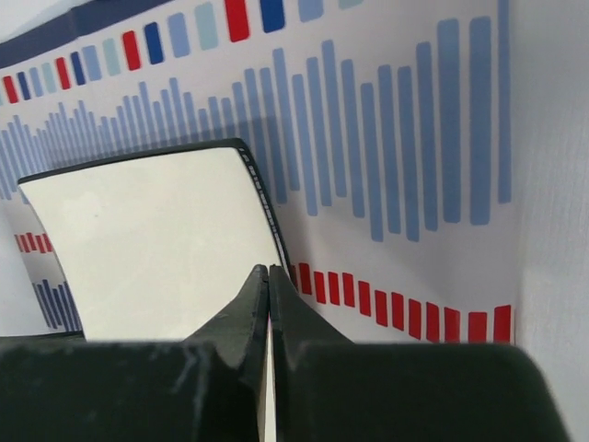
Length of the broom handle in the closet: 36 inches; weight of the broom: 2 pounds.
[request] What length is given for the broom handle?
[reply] 36 inches
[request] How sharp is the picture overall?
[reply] It is somewhat soft and grainy, though the shapes are still easy to make out.
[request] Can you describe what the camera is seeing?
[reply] A flat, cream-coloured item with a dark edge lies on a white surface patterned with blue and red bars. Dark gripper parts fill the bottom of the view, with a pointed tip in front of the cream item.
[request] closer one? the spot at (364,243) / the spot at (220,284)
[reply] The spot at (364,243).
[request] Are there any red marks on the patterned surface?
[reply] Yes, there are red marks on it.
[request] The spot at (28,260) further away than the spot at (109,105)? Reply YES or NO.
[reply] YES.
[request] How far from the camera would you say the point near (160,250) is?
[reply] 0.235 m.
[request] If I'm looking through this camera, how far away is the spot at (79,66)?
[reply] 0.238 m.
